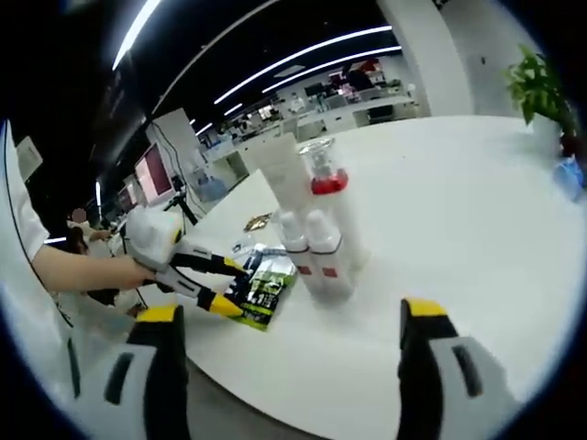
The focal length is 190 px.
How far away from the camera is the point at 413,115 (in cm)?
233.2

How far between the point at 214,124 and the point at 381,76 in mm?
4778

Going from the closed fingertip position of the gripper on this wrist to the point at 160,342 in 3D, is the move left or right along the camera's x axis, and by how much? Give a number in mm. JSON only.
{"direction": "left", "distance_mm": 69}

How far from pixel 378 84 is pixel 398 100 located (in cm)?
196.0

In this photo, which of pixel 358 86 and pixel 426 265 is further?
pixel 358 86

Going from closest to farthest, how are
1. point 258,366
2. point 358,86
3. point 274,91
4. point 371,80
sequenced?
point 258,366
point 371,80
point 358,86
point 274,91

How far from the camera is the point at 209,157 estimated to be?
350.3 cm

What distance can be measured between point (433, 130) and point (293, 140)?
715 mm

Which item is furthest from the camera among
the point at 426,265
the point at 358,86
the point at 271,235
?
the point at 358,86

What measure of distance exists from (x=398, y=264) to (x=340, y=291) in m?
0.085

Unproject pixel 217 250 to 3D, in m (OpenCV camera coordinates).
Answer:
(-0.178, 0.076, 0.438)

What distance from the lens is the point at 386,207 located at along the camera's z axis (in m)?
0.319

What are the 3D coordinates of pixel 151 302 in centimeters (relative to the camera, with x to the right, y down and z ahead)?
(-35.4, 21.3, 35.8)

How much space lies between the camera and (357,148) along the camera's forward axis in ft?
2.145

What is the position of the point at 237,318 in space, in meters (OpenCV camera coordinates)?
(-0.079, 0.145, 0.246)

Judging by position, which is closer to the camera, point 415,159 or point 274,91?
point 415,159

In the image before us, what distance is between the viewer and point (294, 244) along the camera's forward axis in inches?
7.52

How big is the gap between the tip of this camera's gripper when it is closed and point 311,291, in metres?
0.114

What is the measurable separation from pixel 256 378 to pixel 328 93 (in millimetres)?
5229

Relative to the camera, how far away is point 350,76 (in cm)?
338.5

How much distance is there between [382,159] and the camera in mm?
495

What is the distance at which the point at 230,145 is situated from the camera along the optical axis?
11.393ft

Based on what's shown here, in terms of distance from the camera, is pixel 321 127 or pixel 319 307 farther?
pixel 321 127

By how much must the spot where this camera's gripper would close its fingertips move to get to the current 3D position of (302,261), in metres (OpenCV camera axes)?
(0.000, -0.010, 0.073)

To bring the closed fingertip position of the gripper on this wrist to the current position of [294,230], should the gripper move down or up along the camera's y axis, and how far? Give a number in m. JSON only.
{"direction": "up", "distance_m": 0.044}

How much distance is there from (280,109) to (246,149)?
107.39 inches

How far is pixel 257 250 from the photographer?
36.9cm
